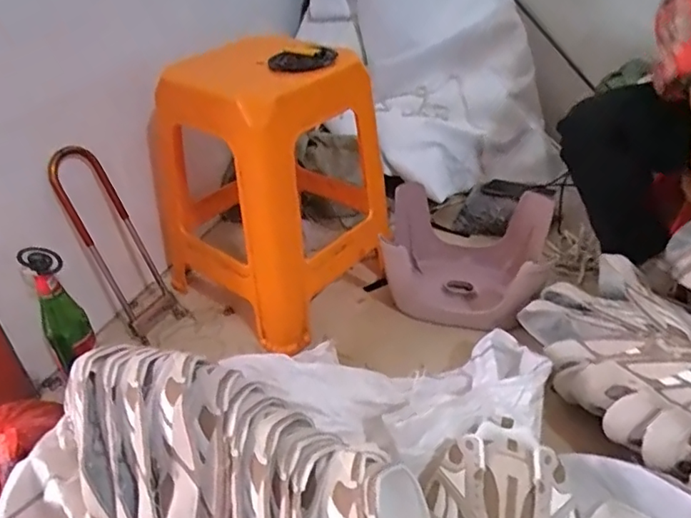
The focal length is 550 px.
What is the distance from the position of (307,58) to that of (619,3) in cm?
105.2

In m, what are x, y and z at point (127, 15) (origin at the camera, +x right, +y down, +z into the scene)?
(-0.263, -0.294, 0.650)

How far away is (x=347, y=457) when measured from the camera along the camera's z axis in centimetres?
57.1

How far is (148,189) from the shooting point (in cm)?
121.2

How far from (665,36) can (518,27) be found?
572 millimetres

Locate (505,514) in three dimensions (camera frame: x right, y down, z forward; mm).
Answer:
(166, 269, 597)

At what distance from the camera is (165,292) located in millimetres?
1025

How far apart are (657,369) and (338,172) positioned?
766 millimetres

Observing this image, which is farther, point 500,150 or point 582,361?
point 500,150

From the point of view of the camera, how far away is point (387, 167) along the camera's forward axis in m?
1.329

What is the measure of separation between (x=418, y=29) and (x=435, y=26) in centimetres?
4.2

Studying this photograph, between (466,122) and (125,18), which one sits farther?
(466,122)

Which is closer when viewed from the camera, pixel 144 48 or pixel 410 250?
pixel 144 48

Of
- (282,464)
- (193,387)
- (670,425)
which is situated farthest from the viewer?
(670,425)

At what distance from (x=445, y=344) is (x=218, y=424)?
0.518m

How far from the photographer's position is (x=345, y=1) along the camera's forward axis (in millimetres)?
1562

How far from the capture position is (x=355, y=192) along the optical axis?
4.180 feet

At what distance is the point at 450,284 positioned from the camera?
3.642 ft

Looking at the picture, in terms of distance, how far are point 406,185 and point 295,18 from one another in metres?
0.636

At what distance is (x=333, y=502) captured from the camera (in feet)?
1.782

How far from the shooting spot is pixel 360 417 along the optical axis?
2.586ft

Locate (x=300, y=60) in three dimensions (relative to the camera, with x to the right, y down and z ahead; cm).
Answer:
(-7.6, -33.3, 92.7)

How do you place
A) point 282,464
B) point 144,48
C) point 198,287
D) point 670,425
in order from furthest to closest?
point 198,287 > point 144,48 > point 670,425 > point 282,464
